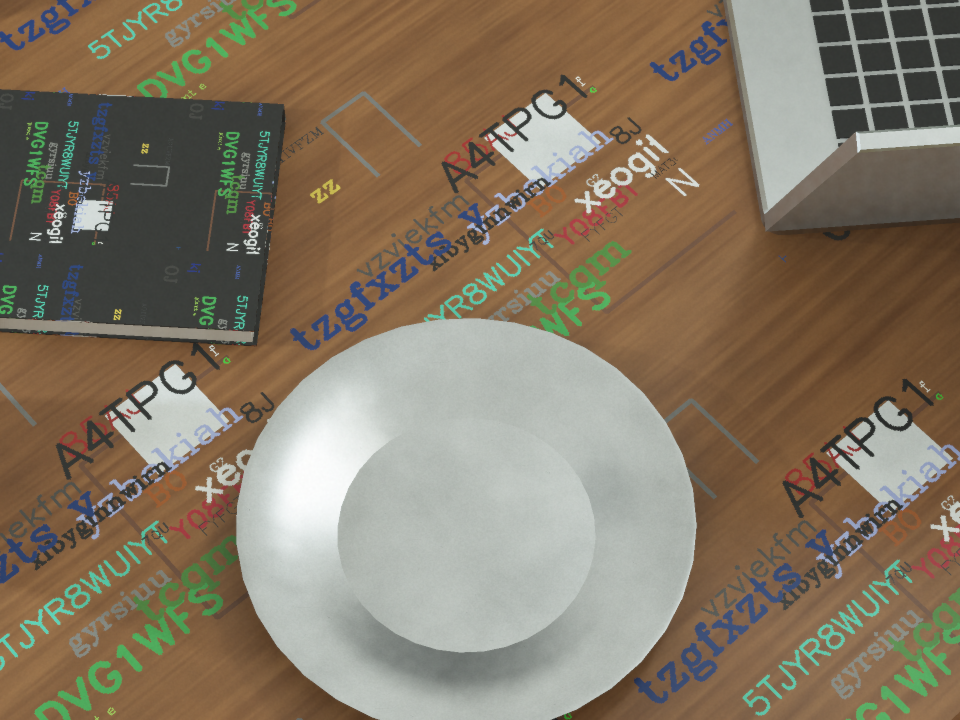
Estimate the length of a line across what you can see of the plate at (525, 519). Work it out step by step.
True span: about 19.6 cm
Edge pixels: (237, 519), (695, 519)
Span in the image = 695 - 237 = 458 px
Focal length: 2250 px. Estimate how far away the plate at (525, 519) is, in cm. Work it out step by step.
Distance = focal length * true span / span in the image = 2250 * 19.6 / 458 = 96.3 cm
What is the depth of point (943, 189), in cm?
95.4
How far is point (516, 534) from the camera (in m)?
0.976
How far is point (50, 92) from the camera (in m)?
1.079
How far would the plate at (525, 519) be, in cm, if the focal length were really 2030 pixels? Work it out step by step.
Distance = focal length * true span / span in the image = 2030 * 19.6 / 458 = 86.9 cm
